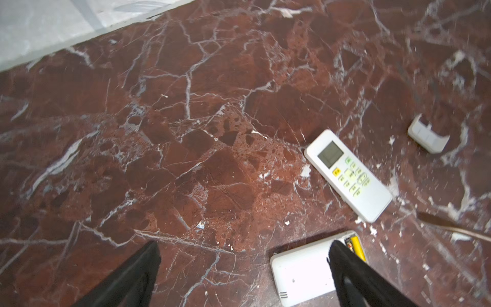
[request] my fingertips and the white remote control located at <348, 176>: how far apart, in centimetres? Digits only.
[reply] 22.0
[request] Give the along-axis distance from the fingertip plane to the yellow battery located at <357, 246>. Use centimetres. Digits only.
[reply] 9.3
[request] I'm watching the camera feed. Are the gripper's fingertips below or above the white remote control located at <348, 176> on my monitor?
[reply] below
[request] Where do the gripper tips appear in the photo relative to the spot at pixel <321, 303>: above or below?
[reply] above
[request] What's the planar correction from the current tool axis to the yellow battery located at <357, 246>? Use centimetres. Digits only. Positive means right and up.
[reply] [15.6, -12.4]
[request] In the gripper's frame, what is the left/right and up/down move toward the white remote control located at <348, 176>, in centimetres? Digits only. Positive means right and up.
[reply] [15.5, -5.3]
